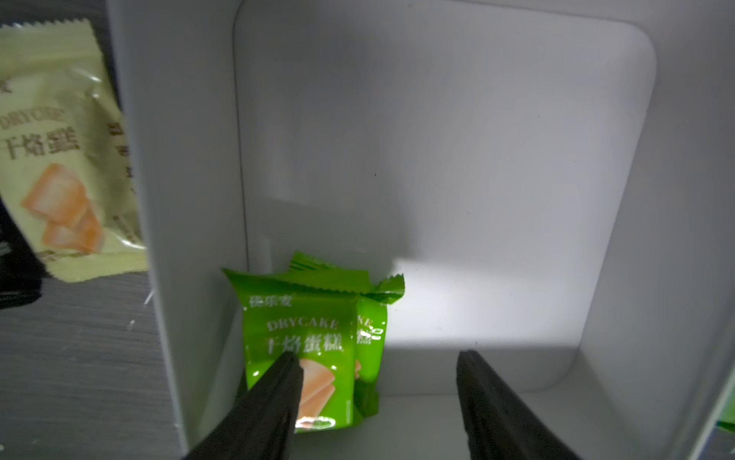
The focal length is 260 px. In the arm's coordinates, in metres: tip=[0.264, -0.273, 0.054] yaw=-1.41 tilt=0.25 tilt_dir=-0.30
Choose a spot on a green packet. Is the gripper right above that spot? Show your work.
Green packet: at (386, 293)
Spot straight below the gripper: (367, 347)
Offset right in the image ≈ 0.008 m
Offset up in the image ≈ 0.020 m
Image right, in the arm's axes = (cos(yaw), sin(yaw)) = (cos(-1.41), sin(-1.41)) = (0.160, -0.987)
Image up, in the arm's axes = (-sin(yaw), cos(yaw)) = (0.987, 0.160)
Move = offset right · image right + offset up · image up = 0.008 · (0.160, -0.987) + 0.020 · (0.987, 0.160) = (0.021, -0.005) m
Target = tip + move = (0.264, -0.273) + (0.021, -0.005) = (0.285, -0.278) m
Length of the move = √(0.021² + (-0.005)²) = 0.022 m
Lined up (within 0.02 m)? 0.022 ≥ 0.02, so no
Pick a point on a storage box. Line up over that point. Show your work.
Storage box: at (458, 144)
Spot straight below the gripper: (367, 347)
Offset right in the image ≈ 0.043 m
Offset up in the image ≈ 0.076 m
Image right, in the arm's axes = (cos(yaw), sin(yaw)) = (cos(-1.41), sin(-1.41)) = (0.160, -0.987)
Image up, in the arm's axes = (-sin(yaw), cos(yaw)) = (0.987, 0.160)
Move = offset right · image right + offset up · image up = 0.043 · (0.160, -0.987) + 0.076 · (0.987, 0.160) = (0.082, -0.030) m
Target = tip + move = (0.264, -0.273) + (0.082, -0.030) = (0.346, -0.303) m
Length of the move = √(0.082² + (-0.030)²) = 0.087 m
Lined up already (within 0.02 m)? 0.087 ≥ 0.02, so no
